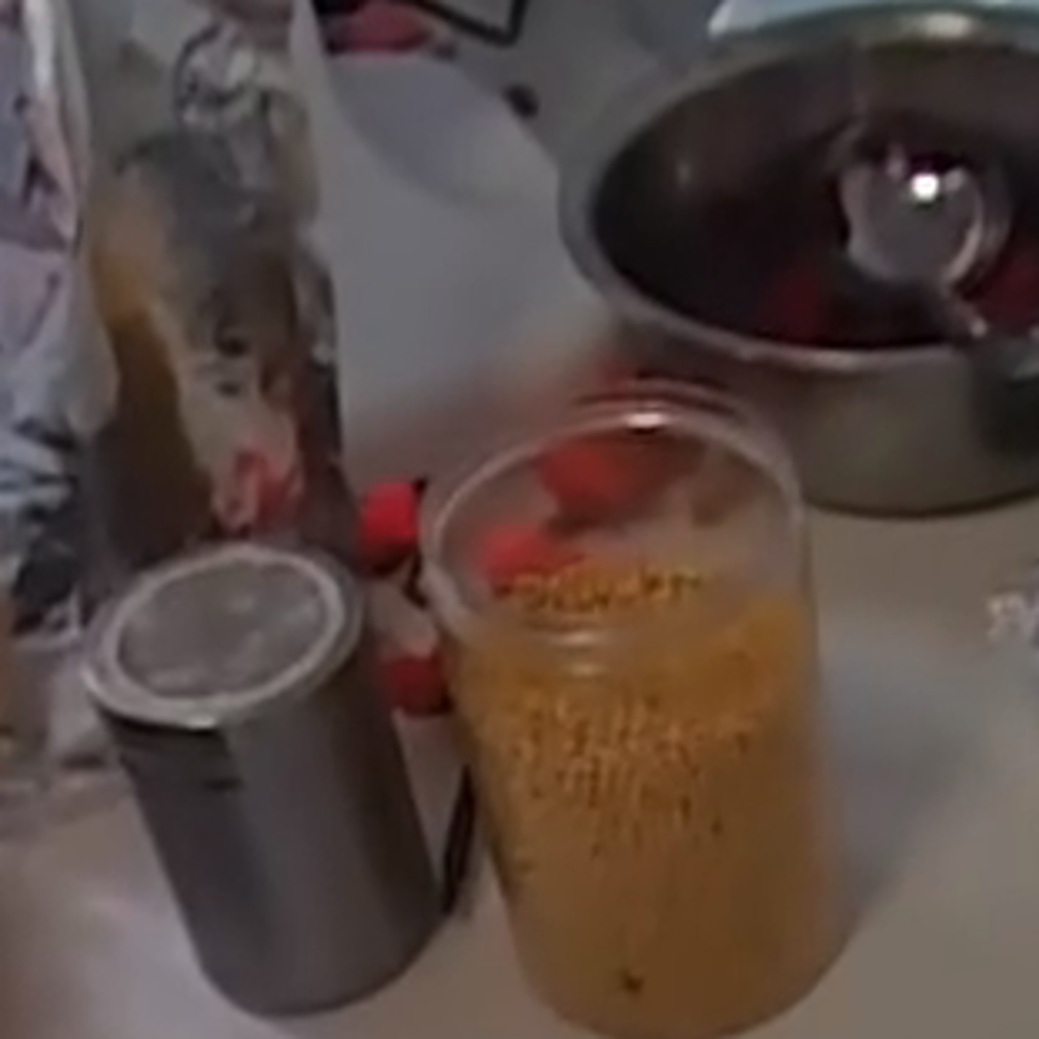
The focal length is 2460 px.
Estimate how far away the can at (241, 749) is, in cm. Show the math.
Endpoints: (185, 554), (367, 996)
True span ~ 11.6 cm
Span in the image = sqrt((367 - 185)**2 + (996 - 554)**2) = 478 px
Distance = focal length * true span / span in the image = 2460 * 11.6 / 478 = 59.7 cm
